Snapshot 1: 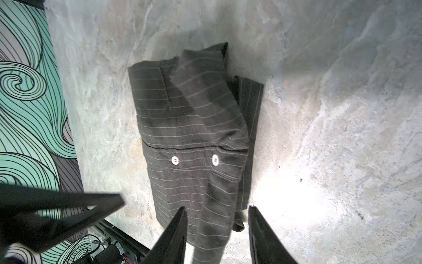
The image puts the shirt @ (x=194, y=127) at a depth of 18 centimetres.
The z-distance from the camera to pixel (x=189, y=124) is 18 centimetres.
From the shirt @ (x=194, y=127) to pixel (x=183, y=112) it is 2 centimetres.
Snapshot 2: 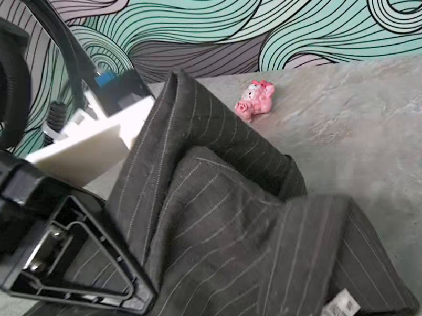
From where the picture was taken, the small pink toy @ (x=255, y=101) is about 56 centimetres away.
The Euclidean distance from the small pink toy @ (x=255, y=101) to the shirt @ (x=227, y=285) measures 38 centimetres.
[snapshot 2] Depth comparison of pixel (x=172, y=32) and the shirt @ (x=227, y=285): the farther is pixel (x=172, y=32).
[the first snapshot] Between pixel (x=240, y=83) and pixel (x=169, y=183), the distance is 17 centimetres.
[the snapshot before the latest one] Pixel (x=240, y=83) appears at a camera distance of 17 centimetres.
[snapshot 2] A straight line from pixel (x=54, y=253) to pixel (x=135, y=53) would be 69 centimetres long.
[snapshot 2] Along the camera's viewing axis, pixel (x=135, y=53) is 86 centimetres out.
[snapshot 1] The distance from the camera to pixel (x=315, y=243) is 18 centimetres.
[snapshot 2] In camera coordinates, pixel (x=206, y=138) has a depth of 24 centimetres.
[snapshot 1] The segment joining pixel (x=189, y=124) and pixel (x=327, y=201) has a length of 18 centimetres.
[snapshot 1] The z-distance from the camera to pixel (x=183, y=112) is 18 centimetres.
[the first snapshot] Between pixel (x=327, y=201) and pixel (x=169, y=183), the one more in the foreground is pixel (x=327, y=201).
